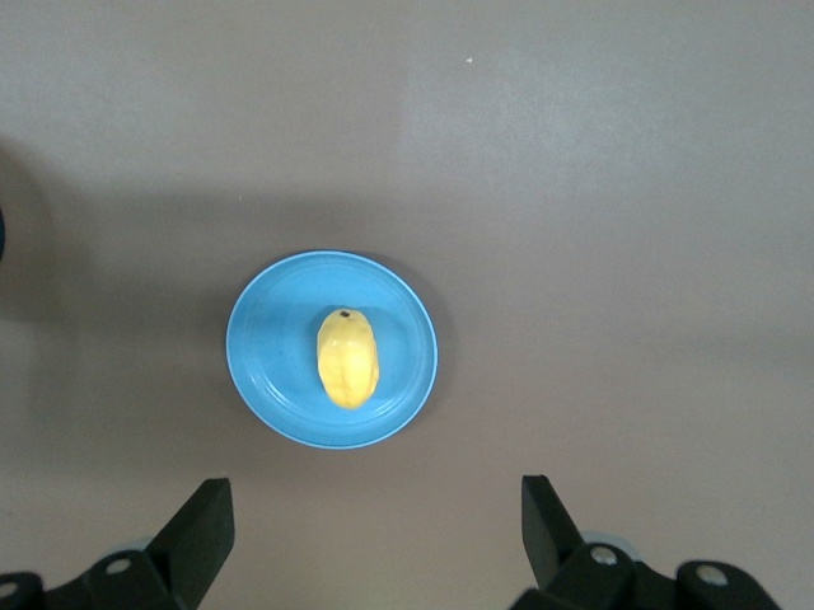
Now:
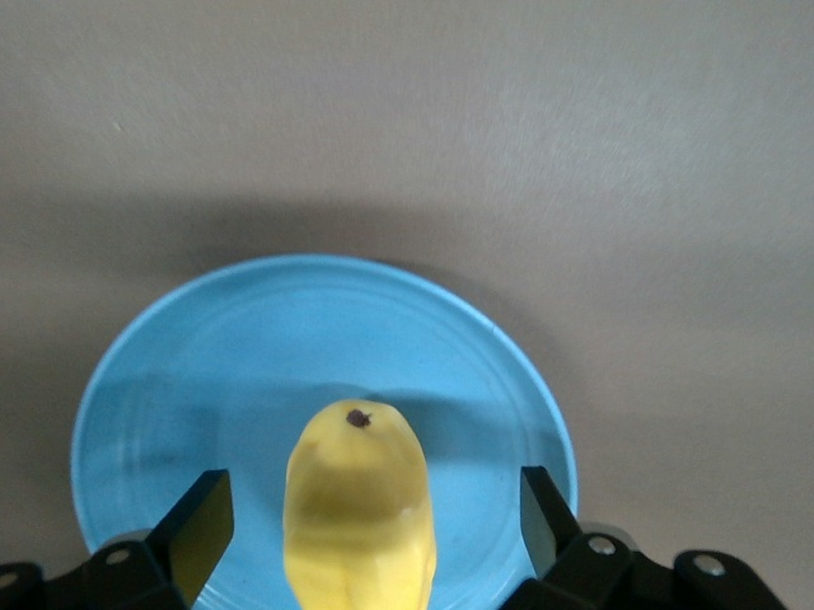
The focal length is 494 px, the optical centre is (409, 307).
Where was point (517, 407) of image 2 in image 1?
[412, 313]
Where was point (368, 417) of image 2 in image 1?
[348, 314]
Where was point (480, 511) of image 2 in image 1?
[400, 360]
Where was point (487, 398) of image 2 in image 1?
[400, 309]
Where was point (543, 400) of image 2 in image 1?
[421, 309]
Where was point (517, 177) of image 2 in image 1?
[410, 216]
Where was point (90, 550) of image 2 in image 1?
[232, 379]
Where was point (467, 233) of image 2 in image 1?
[390, 239]
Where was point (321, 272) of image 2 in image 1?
[329, 257]
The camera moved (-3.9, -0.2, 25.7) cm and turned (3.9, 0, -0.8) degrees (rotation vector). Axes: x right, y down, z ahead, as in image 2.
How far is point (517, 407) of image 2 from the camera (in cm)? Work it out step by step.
In image 1: (412, 313)
Lens distortion: small
Without the rotation = (412, 313) rotated by (-3.9, 0, 0.8) degrees = (412, 347)
Shift in x = 412 - 517 = -105 px
Pixels from centre = 412 - 409 = 3 px
Depth = (focal length * move right - pixels from centre * move ahead) / shift = (494 * (-3.9) - 3 * 25.7) / (-105) = (-1926.6 - 77.1) / (-105) = -2003.7 / (-105) = 19.1 cm
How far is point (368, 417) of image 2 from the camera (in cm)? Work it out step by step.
In image 1: (348, 314)
Lens distortion: small
Without the rotation = (348, 314) rotated by (-3.9, 0, 0.8) degrees = (347, 347)
Shift in y = 347 - 417 = -70 px
Pixels from centre = 347 - 307 = 40 px
Depth = (focal length * move down - pixels from centre * move ahead) / shift = (494 * (-0.2) - 40 * 25.7) / (-70) = (-98.8 - 1028) / (-70) = -1126.8 / (-70) = 16.1 cm
